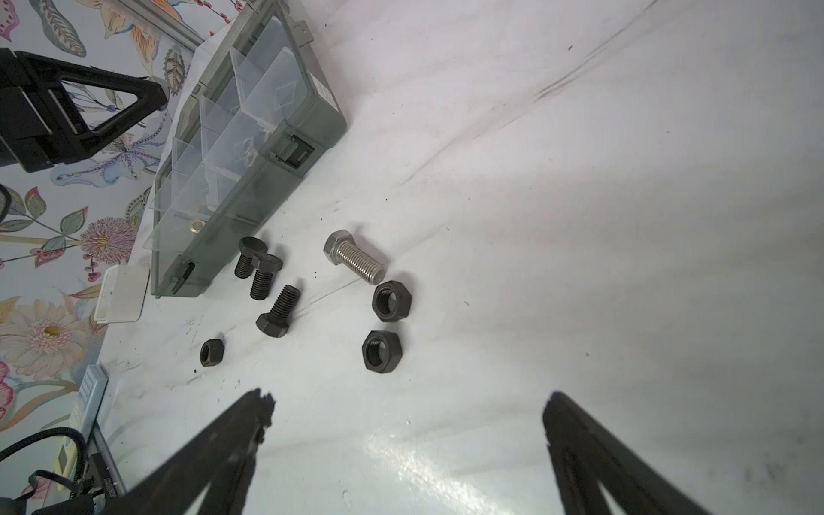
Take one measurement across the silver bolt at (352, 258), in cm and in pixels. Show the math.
Real size ≈ 5.1 cm
Edges: (329, 236), (378, 284)
Size in pixels = √((378 − 329)² + (284 − 236)²) = 69 px
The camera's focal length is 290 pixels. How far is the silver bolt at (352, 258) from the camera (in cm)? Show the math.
Depth = focal length × real size / size in pixels = 290 × 5.1 / 69 = 21.4 cm
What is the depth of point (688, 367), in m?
0.12
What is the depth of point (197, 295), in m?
0.36
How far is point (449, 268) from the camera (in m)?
0.19
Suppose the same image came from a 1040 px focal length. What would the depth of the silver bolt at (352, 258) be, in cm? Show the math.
Depth = focal length × real size / size in pixels = 1040 × 5.1 / 69 = 76.9 cm
